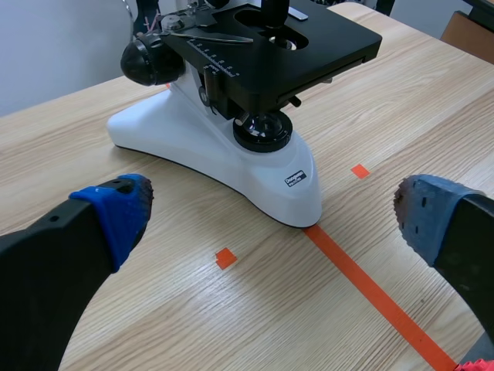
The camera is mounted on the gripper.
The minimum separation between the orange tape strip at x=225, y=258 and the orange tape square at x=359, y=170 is 19.6 cm.
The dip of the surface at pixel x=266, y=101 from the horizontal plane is 84°.
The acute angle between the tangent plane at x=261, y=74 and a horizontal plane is 2°.
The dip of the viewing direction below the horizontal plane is 52°.
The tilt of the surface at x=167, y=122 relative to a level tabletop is 31°.
